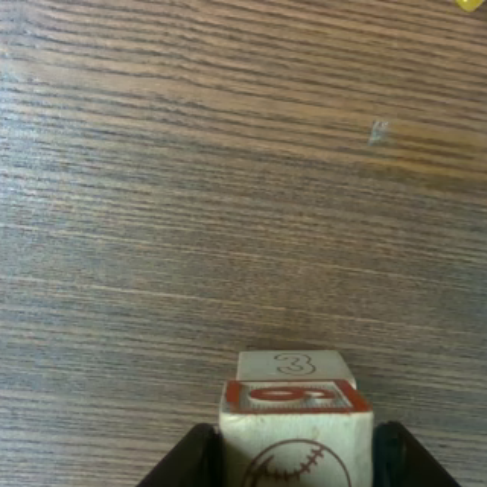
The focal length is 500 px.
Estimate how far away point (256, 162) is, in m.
0.145
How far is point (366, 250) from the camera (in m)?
0.150
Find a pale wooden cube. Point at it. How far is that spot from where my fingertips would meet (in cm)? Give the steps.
Where the fingertips would meet: at (295, 449), depth ≈ 9.5 cm
Pale wooden cube: at (294, 425), depth ≈ 9.2 cm
Ahead = object depth − fingertip depth = 9.2 − 9.5 = -0.3 cm
Right of the fingertips ≈ 0.0 cm
Down from the fingertips ≈ -0.6 cm
Total distance = √(ahead² + right² + down²) = √((-0.3)² + 0.0² + (-0.6)²) = 0.7 cm
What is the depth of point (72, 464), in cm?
15.0
